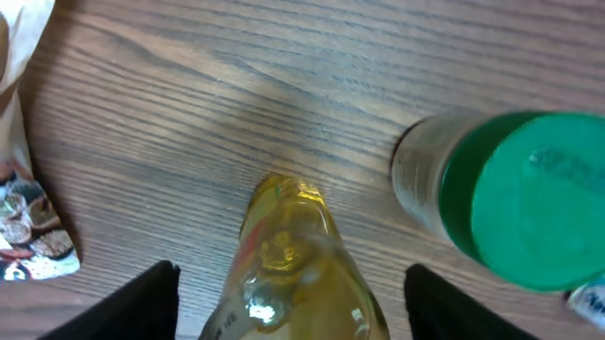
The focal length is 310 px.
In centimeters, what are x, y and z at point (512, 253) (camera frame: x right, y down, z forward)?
(7.6, 3.0, 10.8)

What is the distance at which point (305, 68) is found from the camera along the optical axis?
0.578 ft

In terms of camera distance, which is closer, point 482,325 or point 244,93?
point 482,325

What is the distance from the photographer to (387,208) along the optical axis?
191 mm

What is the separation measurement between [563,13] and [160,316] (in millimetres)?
254

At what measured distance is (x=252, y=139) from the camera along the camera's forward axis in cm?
18.0

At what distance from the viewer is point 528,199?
4.17 inches

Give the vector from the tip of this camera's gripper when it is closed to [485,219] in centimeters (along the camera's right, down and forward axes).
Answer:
(6.5, -1.7, 1.2)

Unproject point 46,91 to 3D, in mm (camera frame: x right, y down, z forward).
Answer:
(-142, -44, 170)

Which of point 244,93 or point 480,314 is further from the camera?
point 244,93

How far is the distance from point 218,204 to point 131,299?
4.54 inches

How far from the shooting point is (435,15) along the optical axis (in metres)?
0.176

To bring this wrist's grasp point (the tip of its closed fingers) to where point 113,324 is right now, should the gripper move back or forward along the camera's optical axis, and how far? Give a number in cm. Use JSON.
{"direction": "back", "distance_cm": 3.1}

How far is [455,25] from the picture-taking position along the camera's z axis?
0.177 meters

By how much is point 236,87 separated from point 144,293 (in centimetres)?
12.7

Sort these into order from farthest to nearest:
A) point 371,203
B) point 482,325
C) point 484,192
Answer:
point 371,203, point 484,192, point 482,325

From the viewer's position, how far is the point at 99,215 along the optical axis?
0.182 metres

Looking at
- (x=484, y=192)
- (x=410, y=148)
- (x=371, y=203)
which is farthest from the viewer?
(x=371, y=203)

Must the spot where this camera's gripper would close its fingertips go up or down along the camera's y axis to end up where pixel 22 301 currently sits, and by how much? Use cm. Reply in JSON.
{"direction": "down", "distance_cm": 4.7}

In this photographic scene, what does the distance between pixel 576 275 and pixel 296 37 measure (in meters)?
0.165

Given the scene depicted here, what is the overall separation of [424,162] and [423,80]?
0.215ft

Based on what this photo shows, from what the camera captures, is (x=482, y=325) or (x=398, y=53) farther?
(x=398, y=53)

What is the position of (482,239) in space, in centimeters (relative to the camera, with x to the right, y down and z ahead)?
(6.4, 2.5, 10.7)

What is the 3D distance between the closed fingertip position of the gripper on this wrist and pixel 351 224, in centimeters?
10.2

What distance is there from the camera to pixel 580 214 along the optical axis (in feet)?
0.353

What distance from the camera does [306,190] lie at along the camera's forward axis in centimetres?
18.3

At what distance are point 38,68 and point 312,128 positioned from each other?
15.6cm
